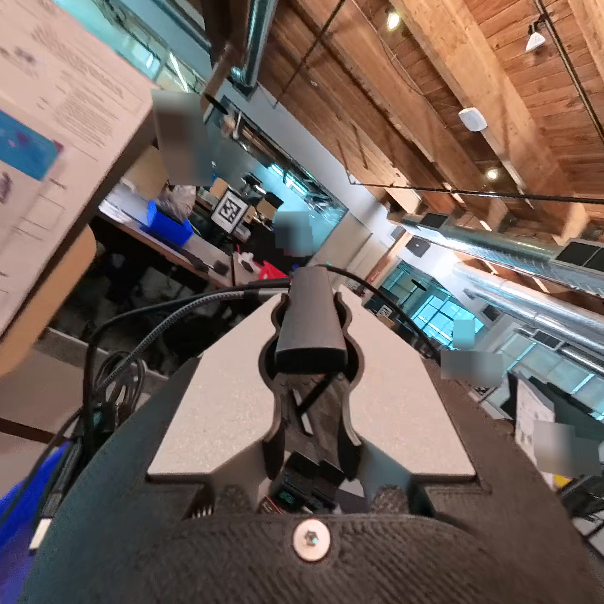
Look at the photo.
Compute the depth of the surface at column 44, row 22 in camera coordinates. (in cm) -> 42.1 cm
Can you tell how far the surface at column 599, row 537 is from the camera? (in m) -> 4.335 m
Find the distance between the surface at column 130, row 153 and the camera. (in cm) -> 45.3 cm
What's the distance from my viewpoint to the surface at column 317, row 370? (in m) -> 0.092 m
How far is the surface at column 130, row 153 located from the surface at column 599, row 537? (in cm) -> 725.4 cm
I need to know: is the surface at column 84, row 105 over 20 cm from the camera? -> Yes
